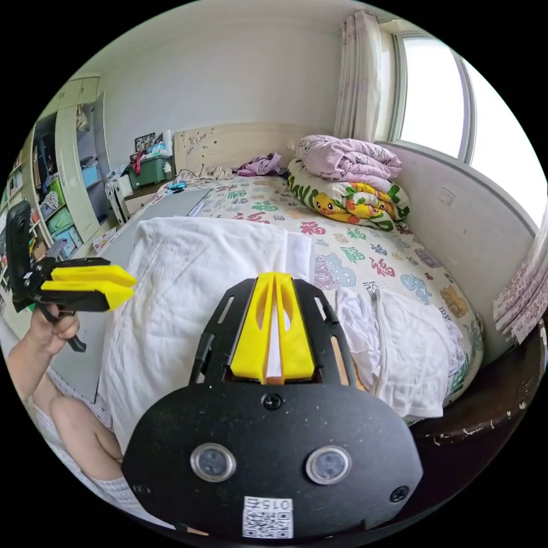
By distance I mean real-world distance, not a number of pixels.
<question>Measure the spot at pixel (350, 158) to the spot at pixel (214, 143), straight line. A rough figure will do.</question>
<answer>1.7 meters.</answer>
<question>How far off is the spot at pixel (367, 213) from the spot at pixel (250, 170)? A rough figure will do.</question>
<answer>1.5 meters.</answer>
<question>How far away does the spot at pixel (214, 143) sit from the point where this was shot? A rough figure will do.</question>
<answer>1.5 meters.</answer>
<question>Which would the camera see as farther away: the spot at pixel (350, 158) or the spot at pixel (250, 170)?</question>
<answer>The spot at pixel (250, 170).</answer>
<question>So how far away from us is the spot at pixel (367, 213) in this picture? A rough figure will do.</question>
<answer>0.8 meters.</answer>
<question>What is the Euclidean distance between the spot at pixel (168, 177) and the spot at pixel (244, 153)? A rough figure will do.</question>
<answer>1.1 meters.</answer>
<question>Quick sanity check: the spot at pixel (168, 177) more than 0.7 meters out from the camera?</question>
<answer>Yes.</answer>
